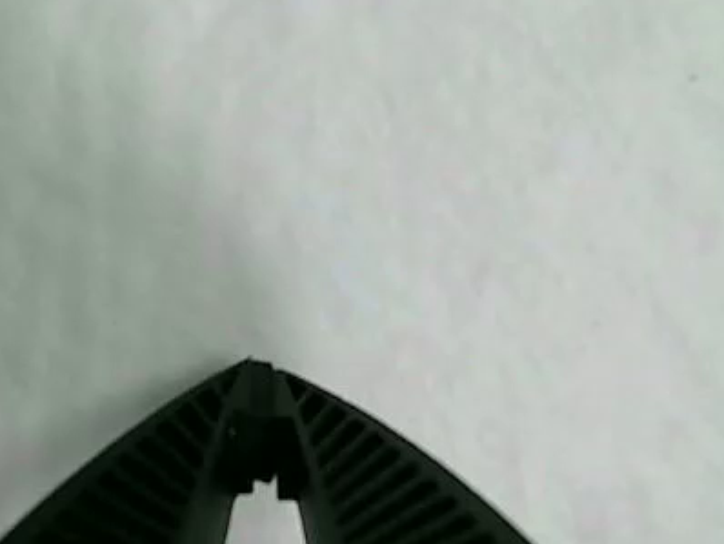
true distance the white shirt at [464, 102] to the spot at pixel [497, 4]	0.7 inches.
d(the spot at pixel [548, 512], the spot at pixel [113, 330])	3.5 inches.
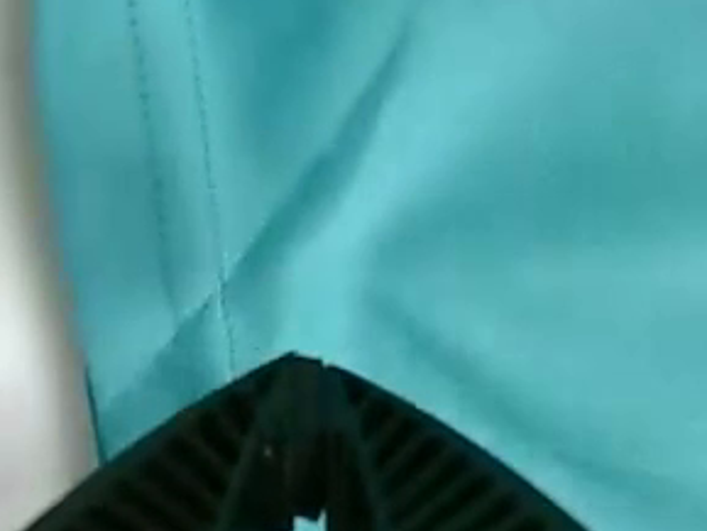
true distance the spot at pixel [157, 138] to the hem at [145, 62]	0.4 inches.
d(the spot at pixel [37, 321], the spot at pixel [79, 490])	2.9 inches.
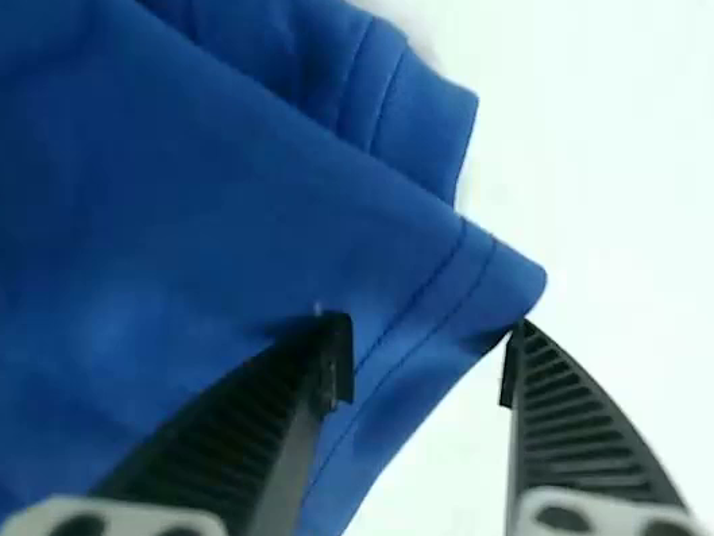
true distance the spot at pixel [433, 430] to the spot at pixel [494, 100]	3.5 inches.
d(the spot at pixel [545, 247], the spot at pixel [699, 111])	1.7 inches.
